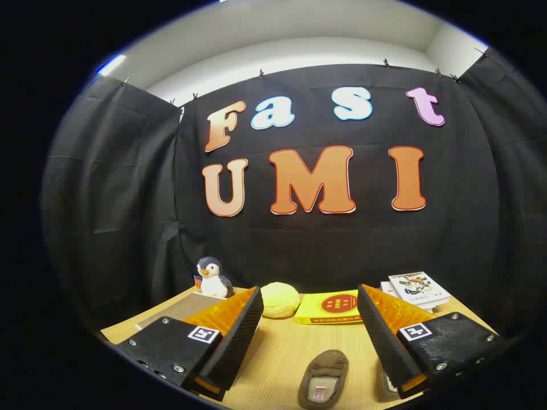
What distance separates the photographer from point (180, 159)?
1073mm

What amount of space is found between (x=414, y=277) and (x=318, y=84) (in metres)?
1.13

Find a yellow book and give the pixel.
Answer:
(331, 308)

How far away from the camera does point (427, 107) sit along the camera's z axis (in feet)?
1.90

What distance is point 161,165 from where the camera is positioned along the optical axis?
3.340ft

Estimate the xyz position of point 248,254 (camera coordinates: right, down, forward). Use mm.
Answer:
(-130, 278, 892)

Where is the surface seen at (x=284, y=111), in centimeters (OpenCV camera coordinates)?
(2.9, -53.4, 82.4)

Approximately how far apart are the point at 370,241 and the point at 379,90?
0.86 metres

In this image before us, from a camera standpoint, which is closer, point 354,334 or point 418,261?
point 354,334

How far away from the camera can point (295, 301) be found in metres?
0.54

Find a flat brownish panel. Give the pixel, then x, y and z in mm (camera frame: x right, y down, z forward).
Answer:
(182, 310), at (-252, 297, 364)

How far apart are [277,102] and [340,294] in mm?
1045

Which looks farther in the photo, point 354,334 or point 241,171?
point 241,171

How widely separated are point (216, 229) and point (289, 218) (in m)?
0.42

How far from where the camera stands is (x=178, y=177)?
42.43 inches

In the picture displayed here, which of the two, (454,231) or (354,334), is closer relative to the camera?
(354,334)

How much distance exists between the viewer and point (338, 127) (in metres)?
0.73

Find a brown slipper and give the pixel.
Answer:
(324,379)

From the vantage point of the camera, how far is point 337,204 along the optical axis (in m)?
0.73

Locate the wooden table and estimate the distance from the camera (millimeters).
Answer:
(288, 347), 373 millimeters

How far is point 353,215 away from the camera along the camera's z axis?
28.09 inches

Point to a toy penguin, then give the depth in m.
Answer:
(213, 279), 0.666 m
